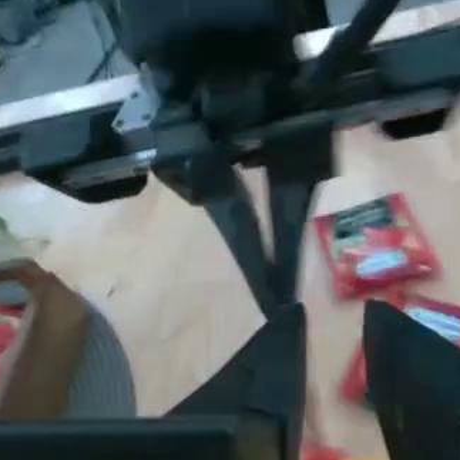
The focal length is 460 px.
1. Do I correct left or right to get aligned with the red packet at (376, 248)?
right
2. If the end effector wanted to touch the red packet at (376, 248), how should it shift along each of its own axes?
right: 4.7 centimetres / down: 5.6 centimetres / forward: 17.9 centimetres
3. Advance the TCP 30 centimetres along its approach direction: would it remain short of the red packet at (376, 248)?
no
